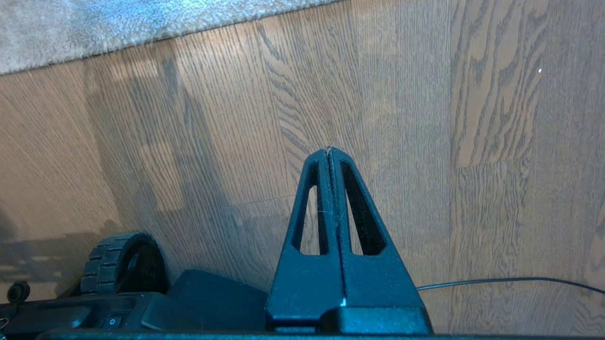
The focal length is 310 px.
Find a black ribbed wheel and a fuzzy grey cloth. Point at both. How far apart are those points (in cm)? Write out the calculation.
Black ribbed wheel: pixel (125, 268), depth ≈ 46.0 cm
Fuzzy grey cloth: pixel (55, 31), depth ≈ 39.8 cm
Gap in the image plane ≈ 33.6 cm
Depth gap = 46.0 − 39.8 = 6.2 cm
Straight-line distance = √(gap in the image plane² + depth gap²) = √(33.6² + 6.2²) = 34.2 cm
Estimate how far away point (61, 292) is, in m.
0.613
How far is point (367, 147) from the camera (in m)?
0.469
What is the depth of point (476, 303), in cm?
60.3
